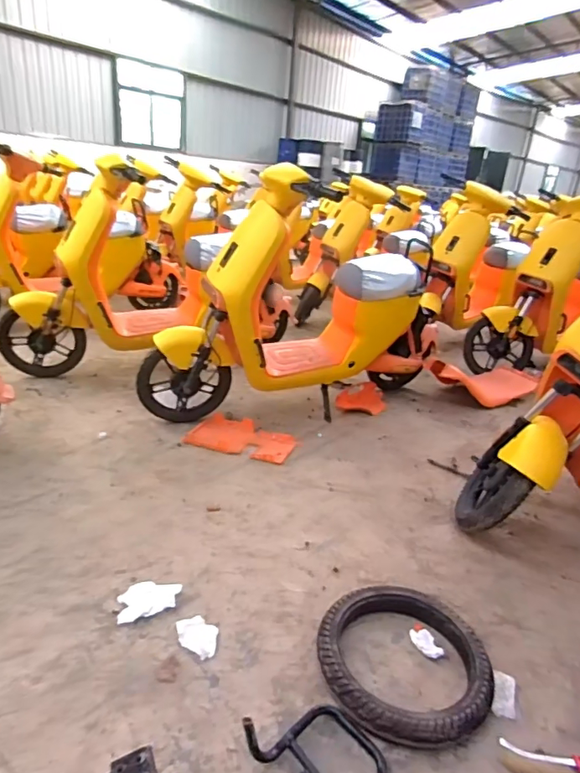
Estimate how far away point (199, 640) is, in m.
1.064
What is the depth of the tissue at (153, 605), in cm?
113.6
